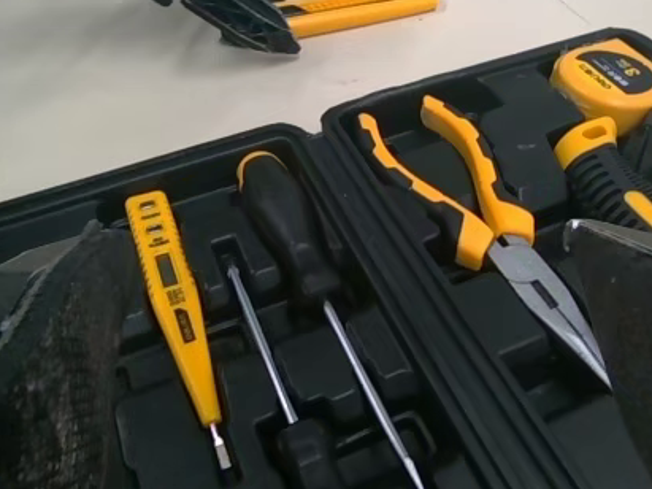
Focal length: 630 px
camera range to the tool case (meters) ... 0.19
